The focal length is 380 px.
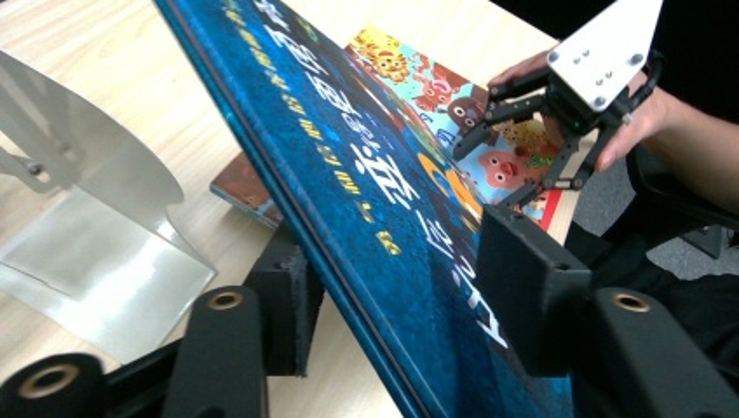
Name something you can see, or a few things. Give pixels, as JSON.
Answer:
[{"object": "blue book", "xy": [349, 131]}]

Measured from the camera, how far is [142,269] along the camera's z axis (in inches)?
11.28

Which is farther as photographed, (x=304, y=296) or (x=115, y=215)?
(x=115, y=215)

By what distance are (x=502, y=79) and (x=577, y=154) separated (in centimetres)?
9.0

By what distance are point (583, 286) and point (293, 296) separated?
0.182 ft

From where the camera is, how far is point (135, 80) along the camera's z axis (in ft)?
1.189

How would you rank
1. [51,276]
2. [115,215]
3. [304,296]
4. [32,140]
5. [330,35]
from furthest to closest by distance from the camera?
1. [330,35]
2. [115,215]
3. [51,276]
4. [32,140]
5. [304,296]

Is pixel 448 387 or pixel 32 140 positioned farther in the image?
pixel 32 140

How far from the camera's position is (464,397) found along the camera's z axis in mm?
92

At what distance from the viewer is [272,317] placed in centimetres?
7.2

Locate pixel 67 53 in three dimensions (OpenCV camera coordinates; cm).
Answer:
(-29.0, -15.0, 36.0)

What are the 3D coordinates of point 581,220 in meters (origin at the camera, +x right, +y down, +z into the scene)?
(0.720, 0.038, 1.281)

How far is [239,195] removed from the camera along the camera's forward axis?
29.4cm

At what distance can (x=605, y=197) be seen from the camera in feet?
4.423

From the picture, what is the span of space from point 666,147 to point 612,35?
0.648 ft

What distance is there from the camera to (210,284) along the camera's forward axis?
0.965 ft

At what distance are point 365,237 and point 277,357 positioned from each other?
0.137 feet

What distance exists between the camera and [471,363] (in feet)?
0.318
